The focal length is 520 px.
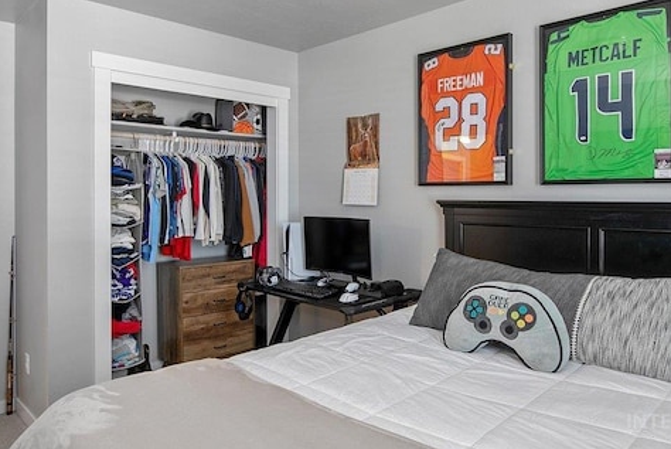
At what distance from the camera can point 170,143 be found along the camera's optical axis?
388 cm

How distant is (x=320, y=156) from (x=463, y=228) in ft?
4.52

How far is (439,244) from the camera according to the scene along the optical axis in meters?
3.07

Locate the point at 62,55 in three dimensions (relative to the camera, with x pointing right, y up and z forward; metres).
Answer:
(-1.48, 0.92, 2.80)

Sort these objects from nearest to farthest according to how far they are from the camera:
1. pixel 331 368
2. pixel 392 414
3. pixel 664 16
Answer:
pixel 392 414 < pixel 331 368 < pixel 664 16

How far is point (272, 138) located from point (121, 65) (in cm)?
125

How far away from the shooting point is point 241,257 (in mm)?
4219

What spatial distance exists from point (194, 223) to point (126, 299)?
700mm

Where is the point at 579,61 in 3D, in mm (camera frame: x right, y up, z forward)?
(1168, 779, 2407)

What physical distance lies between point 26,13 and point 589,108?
10.4 feet

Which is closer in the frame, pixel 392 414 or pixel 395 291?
pixel 392 414

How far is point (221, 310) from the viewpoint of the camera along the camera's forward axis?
157 inches

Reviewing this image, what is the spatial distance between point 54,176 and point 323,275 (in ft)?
5.67

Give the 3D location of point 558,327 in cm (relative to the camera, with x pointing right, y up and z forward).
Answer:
(73, -34, 169)

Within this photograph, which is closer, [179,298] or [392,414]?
[392,414]

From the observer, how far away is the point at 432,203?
3.11 meters

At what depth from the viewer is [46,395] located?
2.91 metres

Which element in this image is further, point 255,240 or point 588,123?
point 255,240

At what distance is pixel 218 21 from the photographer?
3.23 meters

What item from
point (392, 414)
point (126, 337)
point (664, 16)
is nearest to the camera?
point (392, 414)

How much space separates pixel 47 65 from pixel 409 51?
206 cm

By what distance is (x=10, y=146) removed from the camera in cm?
331

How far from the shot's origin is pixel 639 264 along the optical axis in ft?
7.26
